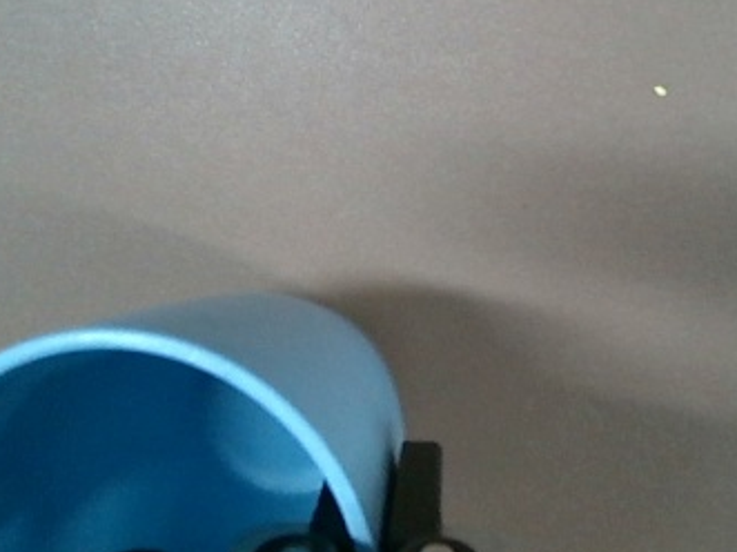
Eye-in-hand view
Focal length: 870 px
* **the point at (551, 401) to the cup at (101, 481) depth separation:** 4.2 centimeters
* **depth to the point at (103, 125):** 24.1 centimeters
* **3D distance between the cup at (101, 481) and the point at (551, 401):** 11.3 centimeters
